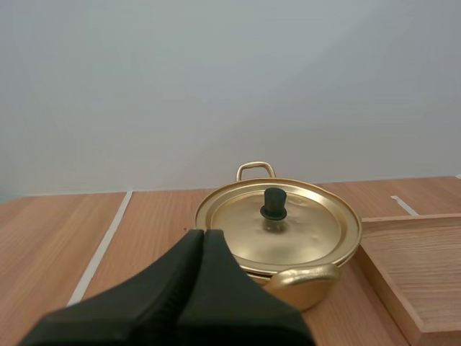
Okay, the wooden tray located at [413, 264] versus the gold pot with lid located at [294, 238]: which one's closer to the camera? The gold pot with lid.
